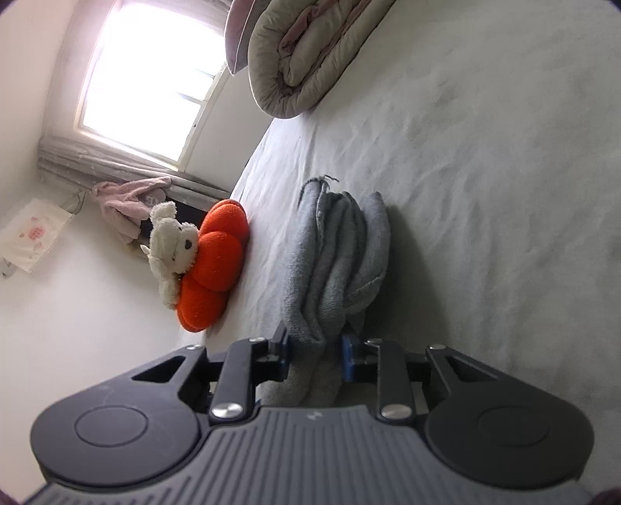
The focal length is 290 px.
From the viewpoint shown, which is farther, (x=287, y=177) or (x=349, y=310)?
(x=287, y=177)

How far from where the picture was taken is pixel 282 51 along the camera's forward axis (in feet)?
1.73

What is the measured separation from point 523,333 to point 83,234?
284.5 cm

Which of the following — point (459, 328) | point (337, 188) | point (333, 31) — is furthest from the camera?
point (333, 31)

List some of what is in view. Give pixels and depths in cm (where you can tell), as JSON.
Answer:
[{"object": "bright window", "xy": [155, 74]}, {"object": "orange flower-shaped cushion", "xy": [214, 268], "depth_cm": 59.2}, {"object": "white plush toy", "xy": [173, 249], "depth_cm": 57.0}]

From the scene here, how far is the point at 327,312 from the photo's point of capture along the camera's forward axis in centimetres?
12.8

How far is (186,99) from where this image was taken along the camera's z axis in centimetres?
202.6

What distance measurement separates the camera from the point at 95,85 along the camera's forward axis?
170.0cm

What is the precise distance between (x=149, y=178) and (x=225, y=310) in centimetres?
217.4

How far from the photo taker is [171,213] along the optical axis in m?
0.61

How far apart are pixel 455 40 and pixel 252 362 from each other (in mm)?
342

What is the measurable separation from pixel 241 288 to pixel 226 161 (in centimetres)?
209.9

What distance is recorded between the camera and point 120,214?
202.2cm

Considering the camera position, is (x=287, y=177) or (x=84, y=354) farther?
(x=84, y=354)

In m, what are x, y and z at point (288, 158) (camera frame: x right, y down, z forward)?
(-0.057, -0.229, 0.634)

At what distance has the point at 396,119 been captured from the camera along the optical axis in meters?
0.28

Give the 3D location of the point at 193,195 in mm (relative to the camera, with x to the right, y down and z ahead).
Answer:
(-1041, -541, 2311)

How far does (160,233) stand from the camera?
1.827ft
